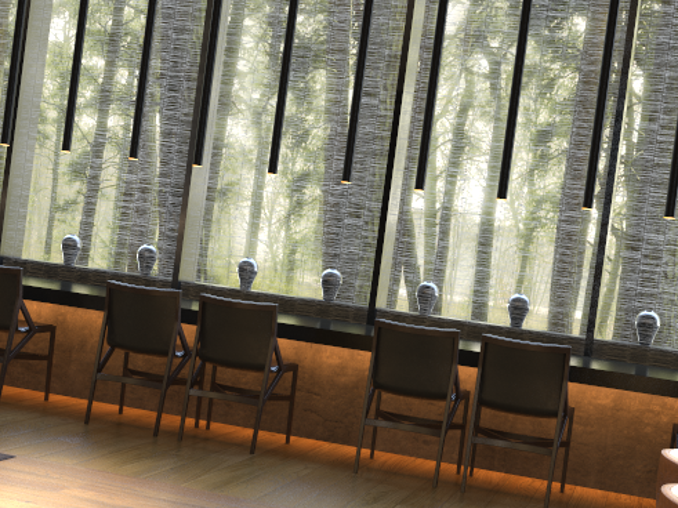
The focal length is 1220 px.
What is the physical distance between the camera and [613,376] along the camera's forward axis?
21.9 feet

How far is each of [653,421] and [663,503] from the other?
11.9 feet

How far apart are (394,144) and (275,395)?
7.71 ft

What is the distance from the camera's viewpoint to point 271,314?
6.72m

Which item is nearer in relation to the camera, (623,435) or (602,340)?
(623,435)

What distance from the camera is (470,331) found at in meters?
8.47

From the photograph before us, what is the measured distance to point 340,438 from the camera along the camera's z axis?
7381mm

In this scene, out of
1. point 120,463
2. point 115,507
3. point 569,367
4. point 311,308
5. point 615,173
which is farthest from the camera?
point 311,308

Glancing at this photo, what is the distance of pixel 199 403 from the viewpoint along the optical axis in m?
7.27

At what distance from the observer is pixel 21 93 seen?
9.37 meters

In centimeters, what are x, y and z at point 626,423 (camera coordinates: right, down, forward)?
(162, 96, 697)

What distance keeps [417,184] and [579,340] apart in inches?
70.9

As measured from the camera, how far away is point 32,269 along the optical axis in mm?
9337

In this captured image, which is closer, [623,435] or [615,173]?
[623,435]

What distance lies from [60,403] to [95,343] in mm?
495

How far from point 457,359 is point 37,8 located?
488 centimetres

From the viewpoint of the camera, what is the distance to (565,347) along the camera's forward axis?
6.28m

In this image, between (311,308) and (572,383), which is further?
(311,308)

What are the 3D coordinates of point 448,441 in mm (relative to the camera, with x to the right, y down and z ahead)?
(641, 1103, 7216)

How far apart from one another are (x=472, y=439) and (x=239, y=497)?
147cm

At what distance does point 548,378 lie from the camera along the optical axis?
250 inches

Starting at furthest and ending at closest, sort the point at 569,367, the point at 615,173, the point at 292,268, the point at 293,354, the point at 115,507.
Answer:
the point at 292,268
the point at 615,173
the point at 293,354
the point at 569,367
the point at 115,507

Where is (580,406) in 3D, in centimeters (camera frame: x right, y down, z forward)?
(138, 87, 703)
